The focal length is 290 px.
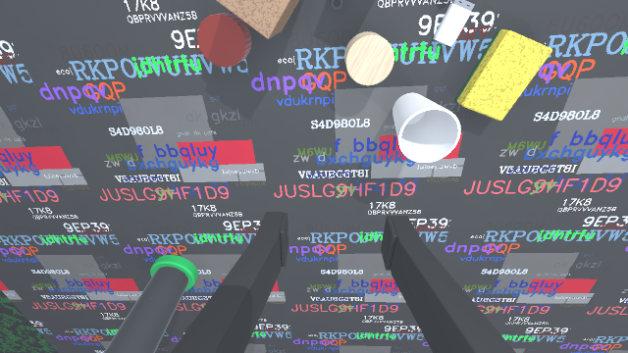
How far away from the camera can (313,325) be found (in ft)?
2.235

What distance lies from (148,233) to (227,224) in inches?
6.27

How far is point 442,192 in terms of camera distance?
1.568 ft

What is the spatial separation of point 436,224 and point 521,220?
14.1 centimetres

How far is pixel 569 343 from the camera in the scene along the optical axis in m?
0.670

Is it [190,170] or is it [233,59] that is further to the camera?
[190,170]

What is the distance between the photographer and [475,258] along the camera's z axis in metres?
0.549

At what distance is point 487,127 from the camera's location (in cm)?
41.8

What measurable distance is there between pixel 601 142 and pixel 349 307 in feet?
1.719

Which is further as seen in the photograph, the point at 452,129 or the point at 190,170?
the point at 190,170

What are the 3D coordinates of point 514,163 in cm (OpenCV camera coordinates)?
(30.5, -2.0, 44.5)

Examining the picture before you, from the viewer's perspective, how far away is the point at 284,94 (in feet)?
1.338

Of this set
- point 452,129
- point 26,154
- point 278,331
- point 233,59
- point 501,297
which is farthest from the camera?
point 278,331

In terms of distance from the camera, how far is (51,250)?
1.948 feet

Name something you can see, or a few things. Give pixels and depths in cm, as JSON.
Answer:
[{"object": "plug", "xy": [453, 22], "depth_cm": 34.4}, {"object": "cylinder", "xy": [369, 58], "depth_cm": 33.7}, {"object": "sponge", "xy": [502, 74], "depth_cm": 35.5}, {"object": "cap", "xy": [224, 39], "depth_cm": 34.7}, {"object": "cup", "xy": [425, 128], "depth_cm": 39.2}]

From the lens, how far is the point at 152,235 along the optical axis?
0.559 meters

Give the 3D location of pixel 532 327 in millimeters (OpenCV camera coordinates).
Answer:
(484, 336, 648)

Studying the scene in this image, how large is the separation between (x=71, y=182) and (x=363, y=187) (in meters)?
0.501
